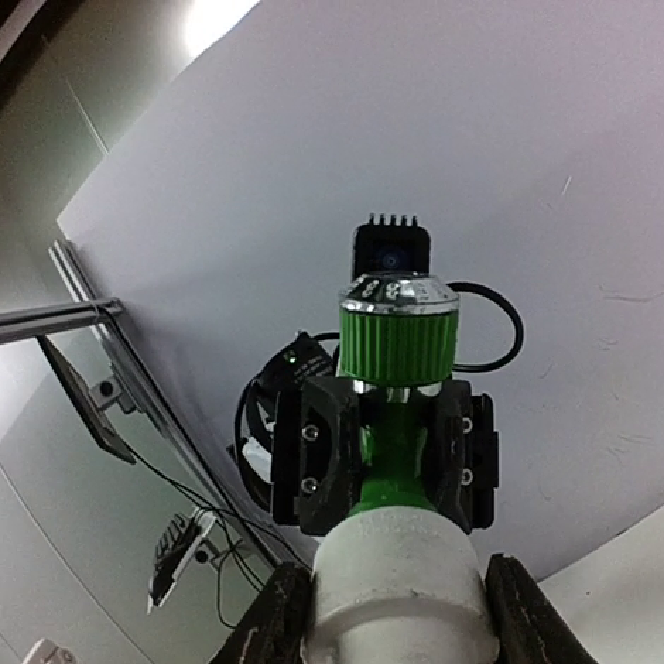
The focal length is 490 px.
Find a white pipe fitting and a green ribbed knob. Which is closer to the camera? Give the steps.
White pipe fitting: pixel (399, 596), depth ~ 7.2 cm
Green ribbed knob: pixel (399, 317), depth ~ 14.5 cm
Compare the depths: 7.2 < 14.5
Answer: white pipe fitting
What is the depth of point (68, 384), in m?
0.573
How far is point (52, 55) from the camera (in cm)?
103.1
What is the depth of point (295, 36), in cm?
60.6
